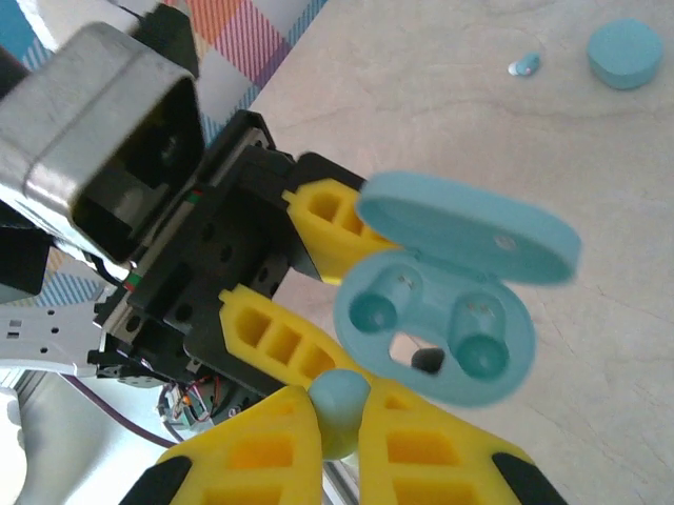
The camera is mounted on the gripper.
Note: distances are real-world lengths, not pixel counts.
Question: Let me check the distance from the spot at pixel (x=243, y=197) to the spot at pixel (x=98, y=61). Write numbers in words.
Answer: Seven centimetres

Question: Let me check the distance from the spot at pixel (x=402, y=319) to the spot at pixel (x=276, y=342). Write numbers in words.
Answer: Four centimetres

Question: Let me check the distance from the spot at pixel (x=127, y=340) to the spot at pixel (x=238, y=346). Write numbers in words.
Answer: Four centimetres

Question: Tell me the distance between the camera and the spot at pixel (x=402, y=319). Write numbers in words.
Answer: Thirteen centimetres

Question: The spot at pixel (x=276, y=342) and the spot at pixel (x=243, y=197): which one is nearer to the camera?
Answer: The spot at pixel (x=276, y=342)

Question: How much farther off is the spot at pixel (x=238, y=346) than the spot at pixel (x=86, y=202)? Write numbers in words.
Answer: Four centimetres

